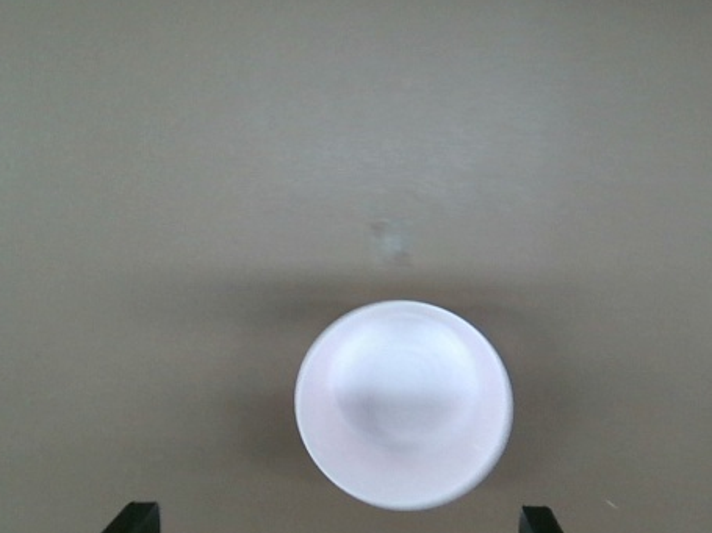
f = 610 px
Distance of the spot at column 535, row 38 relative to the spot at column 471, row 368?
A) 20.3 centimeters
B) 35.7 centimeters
A
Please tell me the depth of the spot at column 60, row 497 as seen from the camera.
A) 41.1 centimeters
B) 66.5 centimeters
A
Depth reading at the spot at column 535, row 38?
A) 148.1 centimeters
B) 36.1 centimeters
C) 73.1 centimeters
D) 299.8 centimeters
B
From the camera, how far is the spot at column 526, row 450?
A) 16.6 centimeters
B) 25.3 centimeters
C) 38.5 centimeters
C
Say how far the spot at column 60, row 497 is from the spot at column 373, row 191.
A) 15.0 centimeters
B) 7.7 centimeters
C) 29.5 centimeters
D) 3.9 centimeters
C
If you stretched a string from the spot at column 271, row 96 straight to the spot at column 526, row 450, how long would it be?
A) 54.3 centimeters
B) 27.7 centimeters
B
